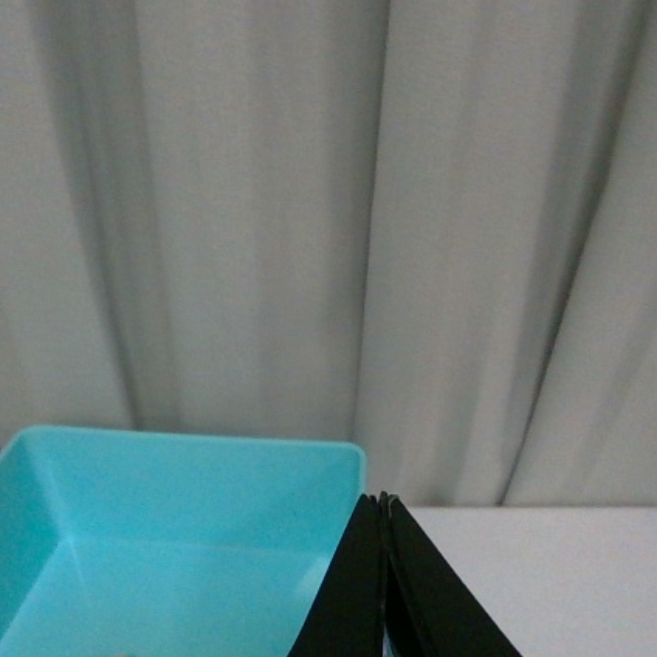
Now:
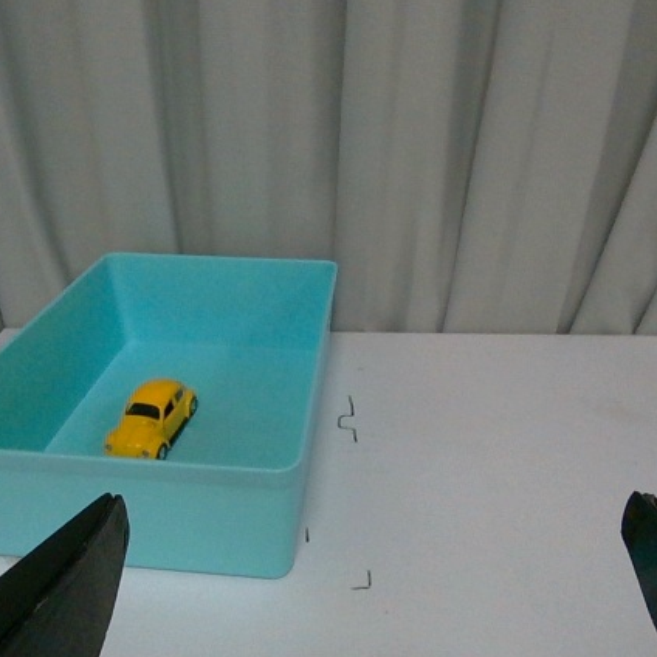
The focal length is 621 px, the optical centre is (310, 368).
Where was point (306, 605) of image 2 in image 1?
out of view
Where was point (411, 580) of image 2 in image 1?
out of view
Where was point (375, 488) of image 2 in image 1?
hidden
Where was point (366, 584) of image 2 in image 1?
out of view
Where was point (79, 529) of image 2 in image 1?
on the gripper
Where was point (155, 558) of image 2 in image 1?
out of view
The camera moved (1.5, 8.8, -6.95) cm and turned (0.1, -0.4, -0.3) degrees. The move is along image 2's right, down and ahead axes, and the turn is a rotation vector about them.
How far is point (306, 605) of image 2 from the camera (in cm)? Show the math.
In image 1: out of view, so can't triangulate
Estimated depth ≈ 39.5 cm
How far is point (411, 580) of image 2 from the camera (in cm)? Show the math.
In image 1: out of view, so can't triangulate
Estimated depth ≈ 41.3 cm
